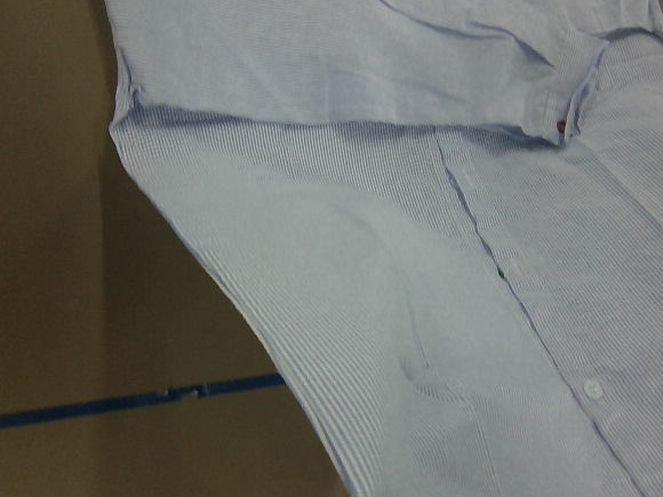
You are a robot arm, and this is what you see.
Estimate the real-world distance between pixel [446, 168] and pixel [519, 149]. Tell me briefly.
Approximately 7.8 cm.
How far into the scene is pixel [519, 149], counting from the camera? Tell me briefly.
That's 49.6 cm.
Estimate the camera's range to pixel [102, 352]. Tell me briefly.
It's roughly 40.2 cm from the lens.
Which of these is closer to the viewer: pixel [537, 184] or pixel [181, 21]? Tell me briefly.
Should be pixel [181, 21].
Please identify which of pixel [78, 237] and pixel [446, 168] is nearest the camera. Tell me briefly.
Pixel [78, 237], I think.
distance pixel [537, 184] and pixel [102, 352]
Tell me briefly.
Roughly 40.4 cm.
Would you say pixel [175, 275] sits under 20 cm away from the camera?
No.
